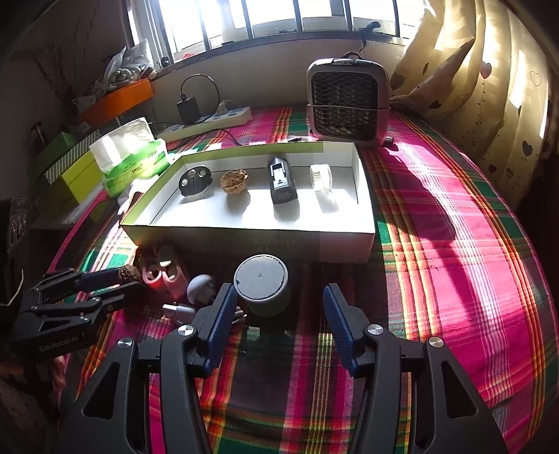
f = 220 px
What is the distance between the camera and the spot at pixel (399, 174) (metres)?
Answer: Approx. 0.231 m
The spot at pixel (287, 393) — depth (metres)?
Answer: Approx. 0.104 m
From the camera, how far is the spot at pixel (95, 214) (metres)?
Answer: Approx. 0.285 m
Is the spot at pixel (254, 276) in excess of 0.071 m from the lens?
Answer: Yes
